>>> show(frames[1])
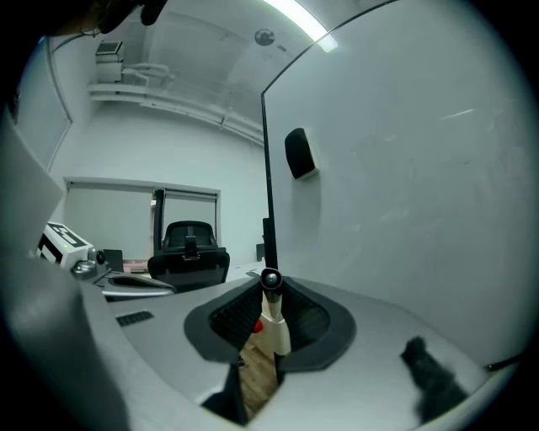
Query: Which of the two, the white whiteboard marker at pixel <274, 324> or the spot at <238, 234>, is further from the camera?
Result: the spot at <238, 234>
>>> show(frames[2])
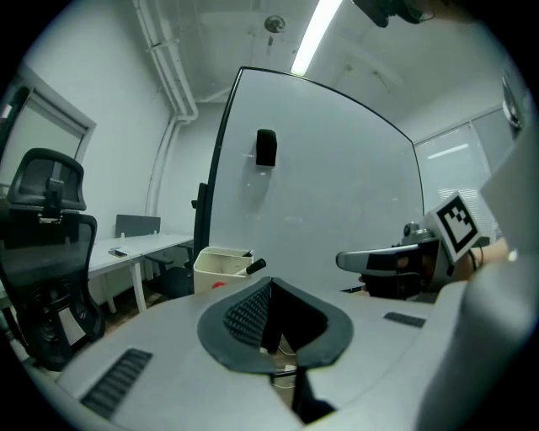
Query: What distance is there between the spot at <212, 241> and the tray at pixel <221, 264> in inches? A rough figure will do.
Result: 3 inches
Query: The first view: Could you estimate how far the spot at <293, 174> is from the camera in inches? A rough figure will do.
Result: 10 inches
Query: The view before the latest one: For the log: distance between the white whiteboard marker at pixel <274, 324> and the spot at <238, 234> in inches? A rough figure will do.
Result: 68 inches
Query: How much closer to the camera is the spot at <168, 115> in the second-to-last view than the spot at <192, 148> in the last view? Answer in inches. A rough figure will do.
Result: 21 inches
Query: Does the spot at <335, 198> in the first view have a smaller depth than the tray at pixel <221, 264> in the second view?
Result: yes
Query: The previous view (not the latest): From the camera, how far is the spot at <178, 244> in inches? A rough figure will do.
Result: 26 inches
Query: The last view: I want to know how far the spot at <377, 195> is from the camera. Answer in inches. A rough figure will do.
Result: 17 inches
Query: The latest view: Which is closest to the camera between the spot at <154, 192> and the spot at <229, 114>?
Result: the spot at <229, 114>
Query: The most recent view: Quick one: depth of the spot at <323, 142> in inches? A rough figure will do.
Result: 15 inches
